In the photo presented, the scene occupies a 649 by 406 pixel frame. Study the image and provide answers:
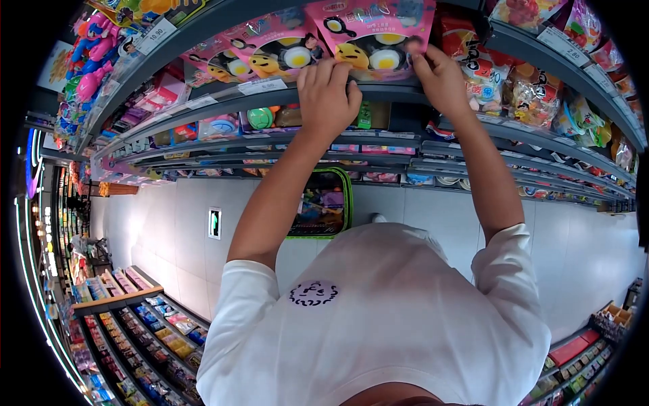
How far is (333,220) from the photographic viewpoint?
1.309 metres

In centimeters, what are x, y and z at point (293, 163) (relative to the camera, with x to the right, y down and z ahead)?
(-6.2, -5.5, 30.8)

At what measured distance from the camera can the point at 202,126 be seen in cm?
67.2

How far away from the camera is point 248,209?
31.8cm

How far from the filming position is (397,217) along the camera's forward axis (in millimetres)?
1343

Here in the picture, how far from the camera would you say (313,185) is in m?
1.427

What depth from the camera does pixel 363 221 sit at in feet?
4.650

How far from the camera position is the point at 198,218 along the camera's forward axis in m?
1.657

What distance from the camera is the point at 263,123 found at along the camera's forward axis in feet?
1.921

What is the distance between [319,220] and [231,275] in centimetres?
105.7

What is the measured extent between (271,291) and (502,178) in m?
0.385

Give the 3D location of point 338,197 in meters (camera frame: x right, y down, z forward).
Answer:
(0.027, -0.015, 1.328)

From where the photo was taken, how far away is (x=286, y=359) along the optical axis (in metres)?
0.169

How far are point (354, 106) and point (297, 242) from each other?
0.807 meters

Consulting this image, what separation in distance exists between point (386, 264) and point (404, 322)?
0.398 ft

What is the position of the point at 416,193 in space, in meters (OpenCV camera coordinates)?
(0.534, -0.045, 1.283)

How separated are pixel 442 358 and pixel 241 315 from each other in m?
0.243
